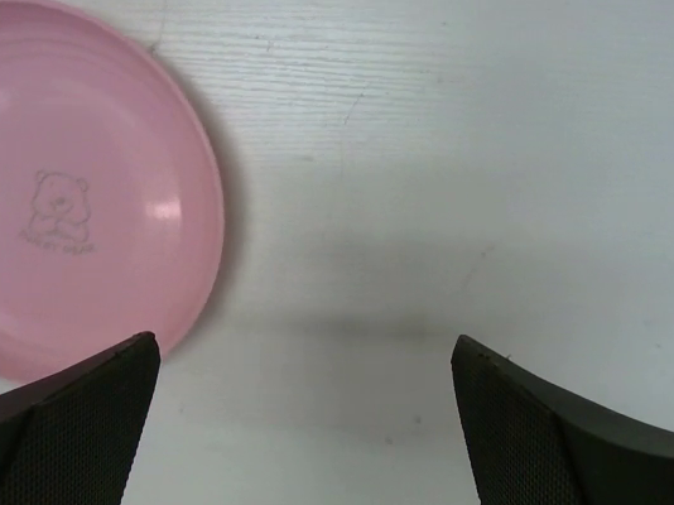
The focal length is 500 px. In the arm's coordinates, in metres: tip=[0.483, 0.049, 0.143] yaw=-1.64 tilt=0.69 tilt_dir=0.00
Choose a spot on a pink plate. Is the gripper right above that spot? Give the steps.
Pink plate: pixel (73, 203)
Spot straight below the gripper: (328, 273)
Offset right in the image: about -0.141 m
Offset up in the image: about 0.037 m
Image right, in the arm's axes = (cos(yaw), sin(yaw)) = (cos(-1.64), sin(-1.64)) = (-0.069, -0.998)
Image up, in the arm's axes = (-sin(yaw), cos(yaw)) = (0.998, -0.069)
Move = offset right * image right + offset up * image up = -0.141 * (-0.069, -0.998) + 0.037 * (0.998, -0.069) = (0.047, 0.138) m
New position = tip + move = (0.483, 0.049) + (0.047, 0.138) = (0.530, 0.187) m
Length of the move = sqrt(0.047^2 + 0.138^2) = 0.146 m
Lined up (within 0.02 m)? 0.146 >= 0.02, so no
